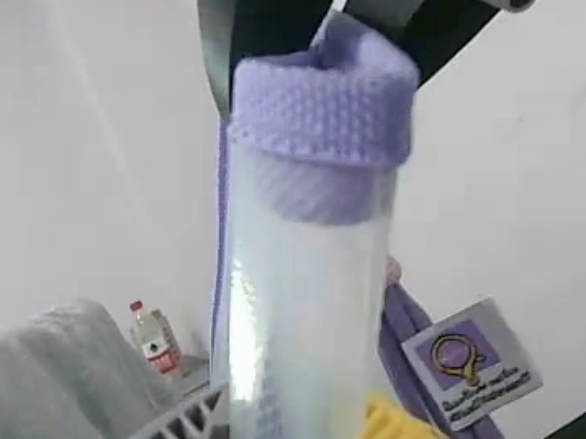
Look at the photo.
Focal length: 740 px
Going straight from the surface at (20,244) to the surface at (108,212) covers 208 mm.
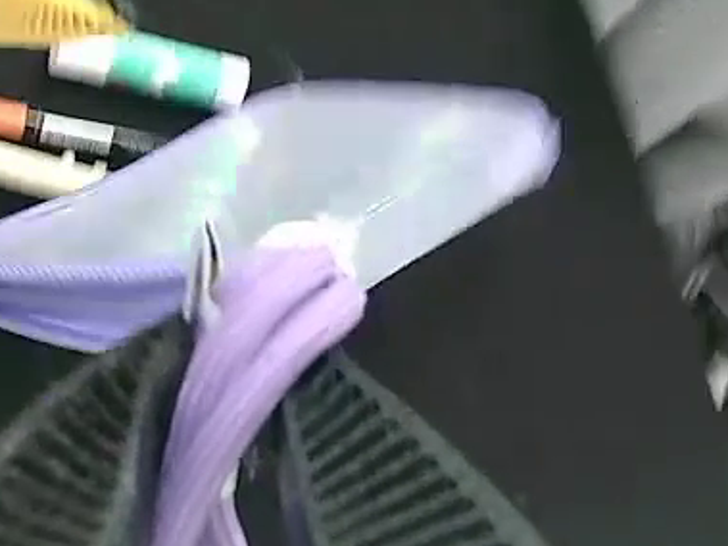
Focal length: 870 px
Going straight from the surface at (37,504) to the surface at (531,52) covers 439 mm.
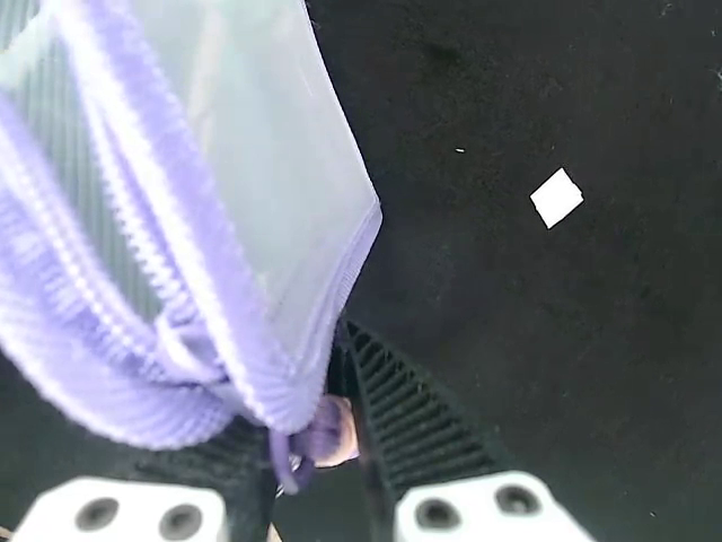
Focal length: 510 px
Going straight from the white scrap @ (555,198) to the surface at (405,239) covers 83 mm.
